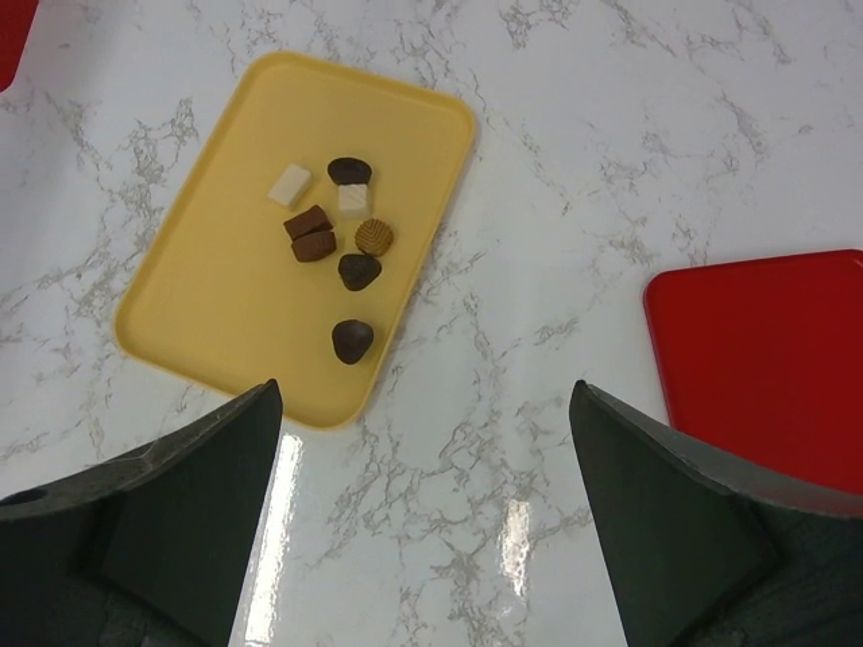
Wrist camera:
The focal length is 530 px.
[request] To centre the yellow tray at (189, 310) in a zoomed-in view, which direction should the view window pan, right or left?
[reply] left
[request] If a pan meant to centre the yellow tray at (189, 310) went the wrong way, which edge of the view would the yellow tray at (189, 310) drift toward, left or right?
[reply] left
